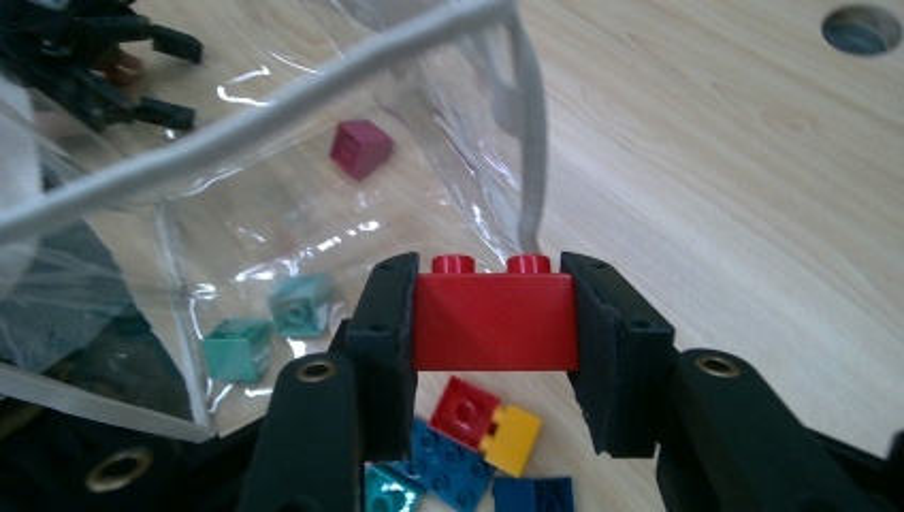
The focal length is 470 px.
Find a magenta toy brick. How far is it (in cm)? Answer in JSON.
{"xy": [363, 144], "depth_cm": 33.3}
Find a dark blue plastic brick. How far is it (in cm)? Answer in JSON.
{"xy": [450, 470], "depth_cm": 25.7}
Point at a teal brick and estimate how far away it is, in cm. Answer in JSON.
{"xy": [237, 342], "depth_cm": 28.2}
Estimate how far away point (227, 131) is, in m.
0.119
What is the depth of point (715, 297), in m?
0.278
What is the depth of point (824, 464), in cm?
5.1
